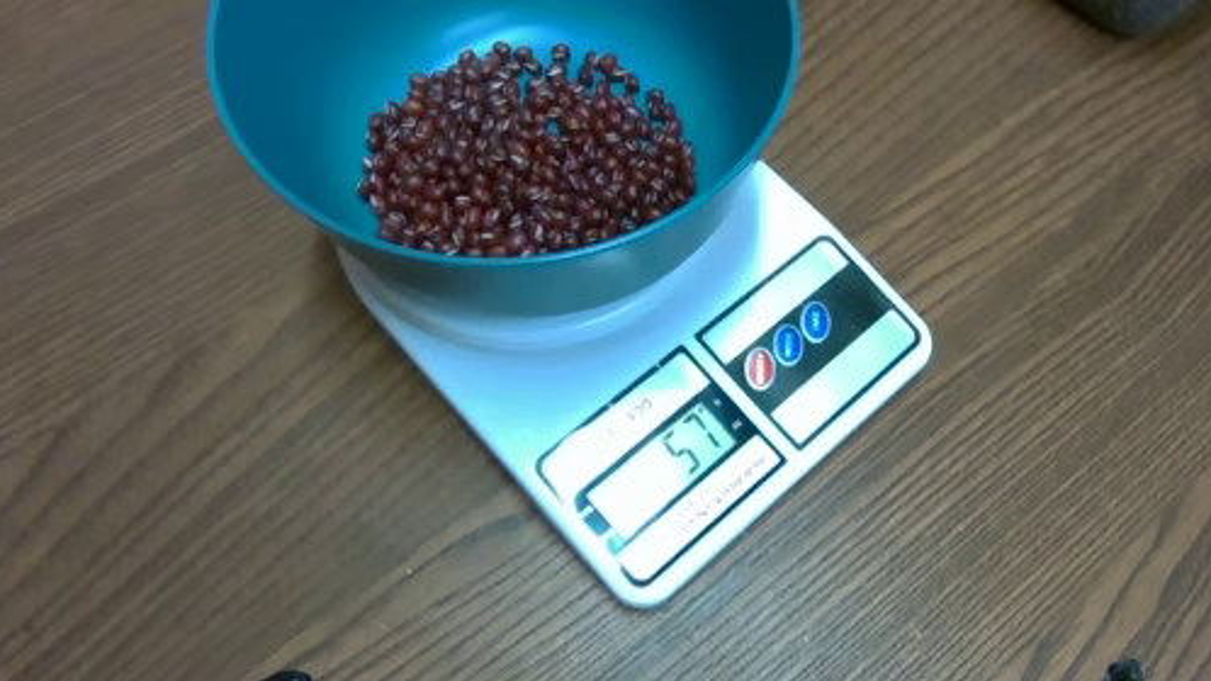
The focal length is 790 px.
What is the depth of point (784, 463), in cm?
27.5
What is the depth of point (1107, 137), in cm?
35.5
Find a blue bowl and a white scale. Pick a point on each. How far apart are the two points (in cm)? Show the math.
Blue bowl: pixel (314, 59), depth ≈ 25.7 cm
White scale: pixel (655, 404), depth ≈ 27.4 cm
Difference across the image ≈ 15.8 cm
Depth difference = 27.4 − 25.7 = 1.7 cm
Straight-line distance = √(difference across the image² + depth difference²) = √(15.8² + 1.7²) = 15.9 cm
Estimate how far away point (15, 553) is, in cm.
26.2
